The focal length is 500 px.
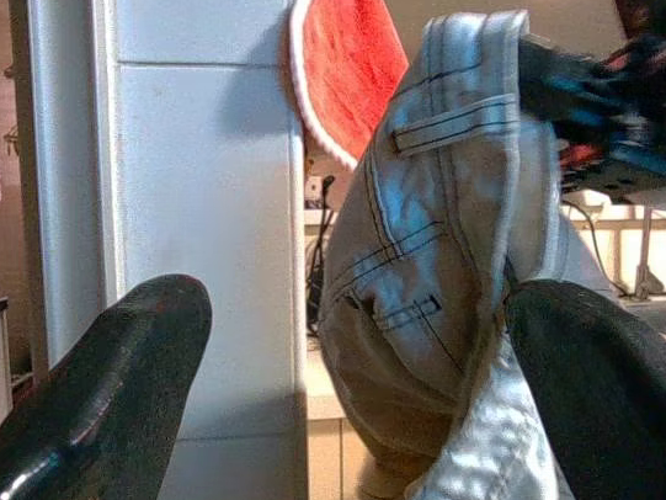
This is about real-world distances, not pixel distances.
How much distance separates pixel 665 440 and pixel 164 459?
0.227ft

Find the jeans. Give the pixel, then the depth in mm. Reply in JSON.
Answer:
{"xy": [449, 262], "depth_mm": 273}

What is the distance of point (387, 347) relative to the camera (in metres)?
0.308

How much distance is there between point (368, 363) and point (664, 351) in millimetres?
263

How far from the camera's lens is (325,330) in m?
0.347

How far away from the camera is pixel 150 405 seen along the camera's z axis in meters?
0.071

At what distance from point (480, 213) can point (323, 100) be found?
0.217 metres

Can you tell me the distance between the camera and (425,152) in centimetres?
26.8

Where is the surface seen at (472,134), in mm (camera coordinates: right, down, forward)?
(68, -56, 247)

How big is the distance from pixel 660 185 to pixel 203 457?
35.9 cm

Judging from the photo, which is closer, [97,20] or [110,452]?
[110,452]

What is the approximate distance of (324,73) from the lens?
42.9cm

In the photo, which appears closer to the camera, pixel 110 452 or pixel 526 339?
pixel 110 452

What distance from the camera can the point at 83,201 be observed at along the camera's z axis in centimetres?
35.6

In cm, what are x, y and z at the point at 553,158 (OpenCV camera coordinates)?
(10.3, -4.3, 23.8)

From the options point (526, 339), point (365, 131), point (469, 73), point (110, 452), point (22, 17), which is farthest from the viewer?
point (365, 131)

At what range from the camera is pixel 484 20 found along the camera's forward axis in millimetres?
251

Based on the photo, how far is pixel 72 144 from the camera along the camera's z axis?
354 millimetres

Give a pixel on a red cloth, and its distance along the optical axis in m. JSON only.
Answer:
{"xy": [344, 53], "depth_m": 0.454}
